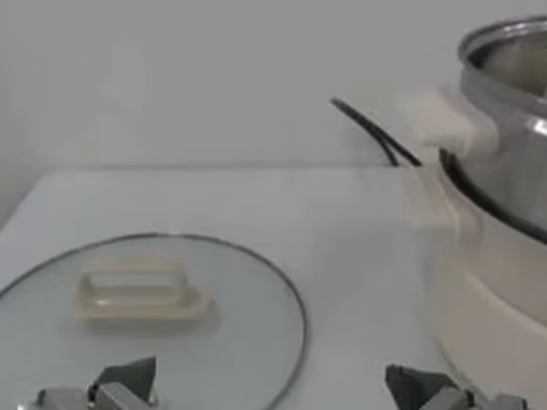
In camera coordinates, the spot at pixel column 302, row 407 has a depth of 39.3 centimetres.
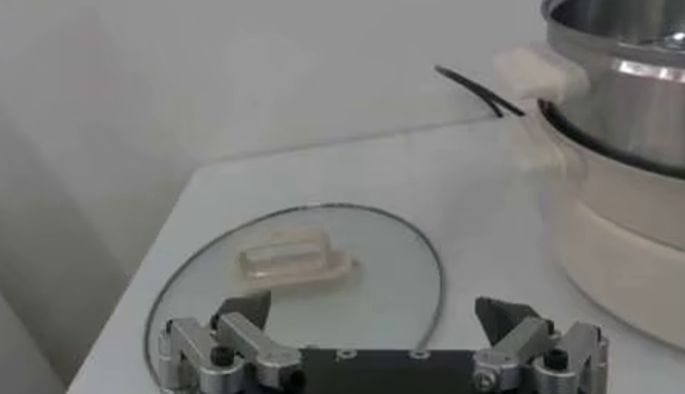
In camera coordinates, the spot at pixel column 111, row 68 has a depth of 69.2 centimetres.
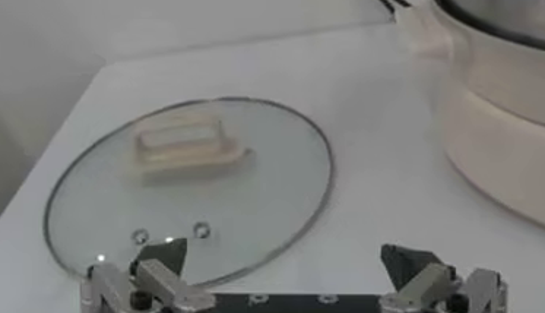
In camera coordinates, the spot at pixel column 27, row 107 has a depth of 78.6 centimetres.
